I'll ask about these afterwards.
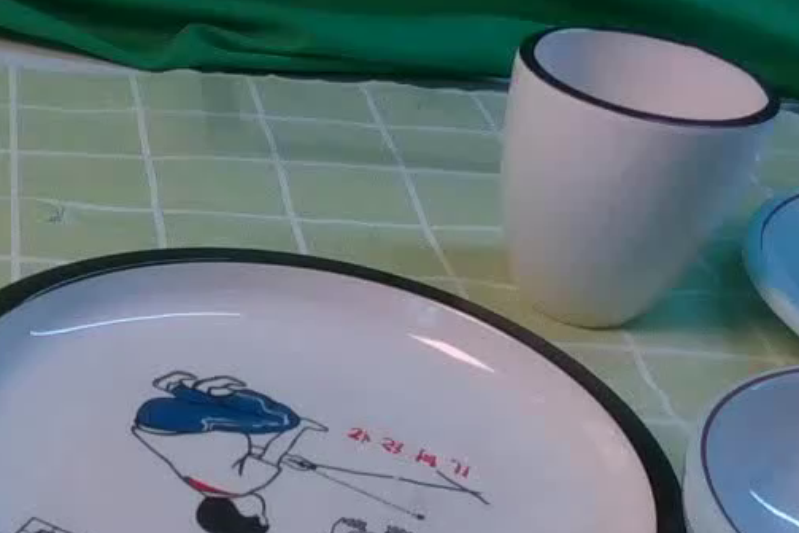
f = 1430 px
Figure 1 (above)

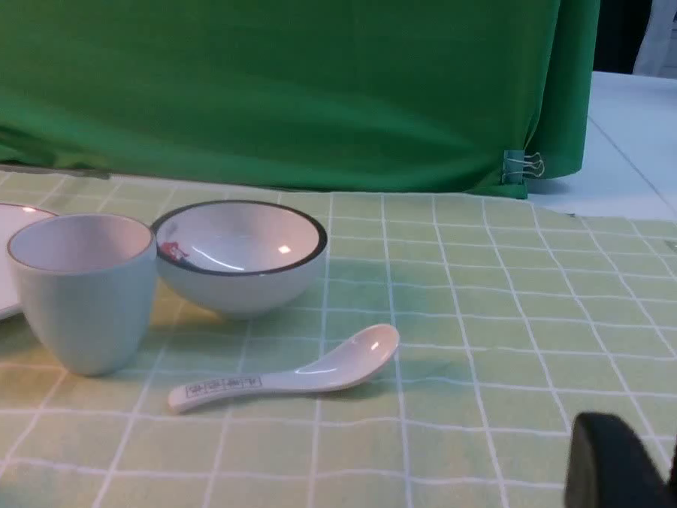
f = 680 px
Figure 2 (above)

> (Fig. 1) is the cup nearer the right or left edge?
Right.
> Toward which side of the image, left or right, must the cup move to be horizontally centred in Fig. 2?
Right.
